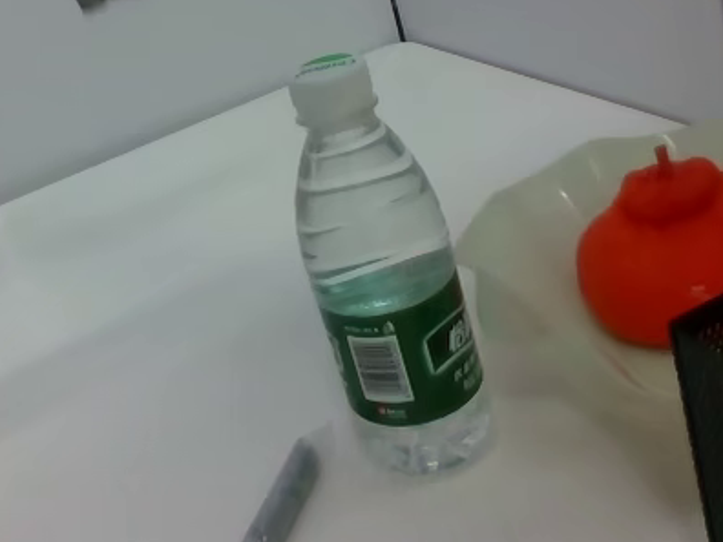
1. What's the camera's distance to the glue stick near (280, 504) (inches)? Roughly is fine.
18
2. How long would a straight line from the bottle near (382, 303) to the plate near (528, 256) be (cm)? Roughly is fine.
13
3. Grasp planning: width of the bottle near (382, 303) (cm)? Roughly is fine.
6
